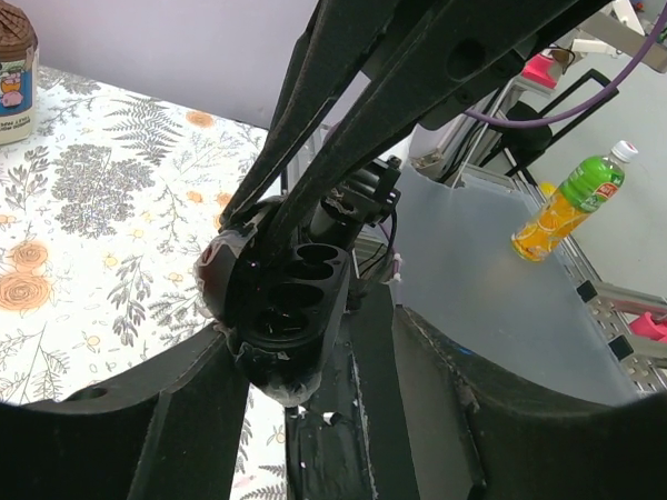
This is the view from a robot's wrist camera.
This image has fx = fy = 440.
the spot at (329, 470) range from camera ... 36.5 cm
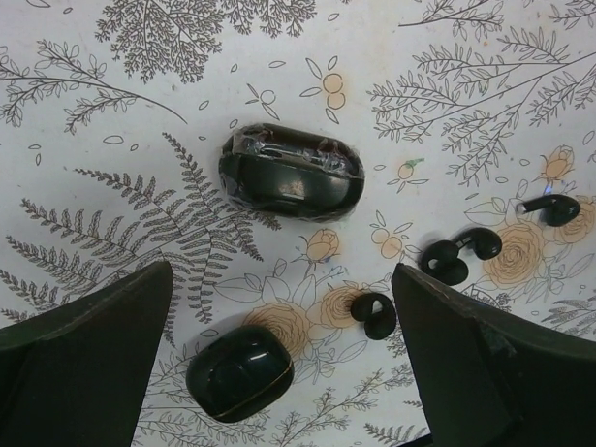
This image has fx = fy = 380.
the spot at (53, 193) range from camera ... 17.0 cm
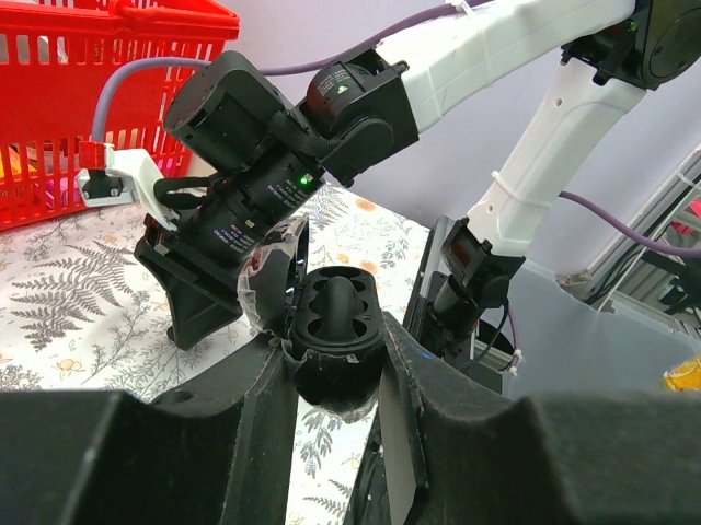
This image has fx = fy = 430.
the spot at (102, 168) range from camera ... 29.9 cm
